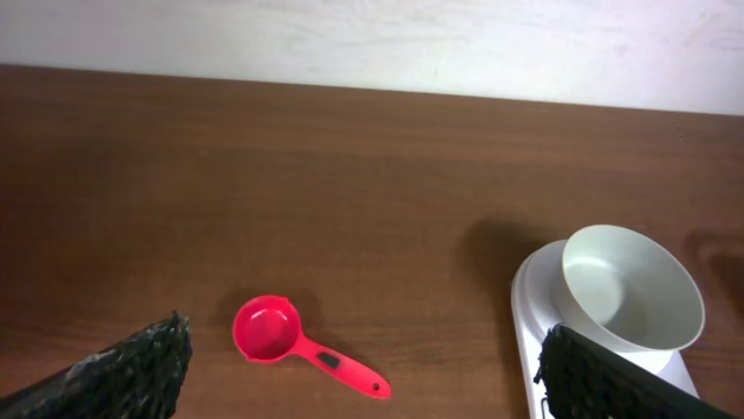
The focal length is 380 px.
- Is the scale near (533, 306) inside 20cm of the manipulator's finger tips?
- No.
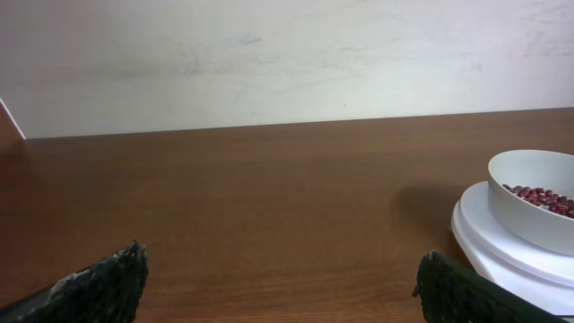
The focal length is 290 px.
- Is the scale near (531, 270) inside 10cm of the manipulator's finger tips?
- No.
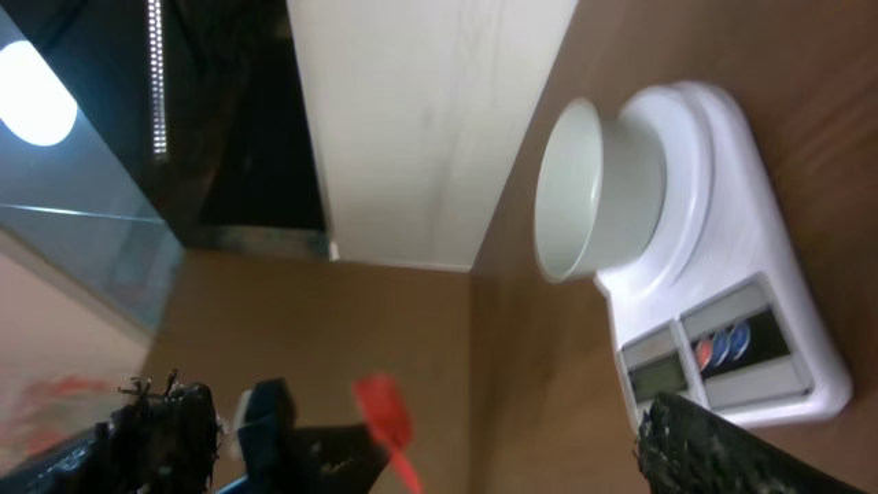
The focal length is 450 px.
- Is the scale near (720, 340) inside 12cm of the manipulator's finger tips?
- No.
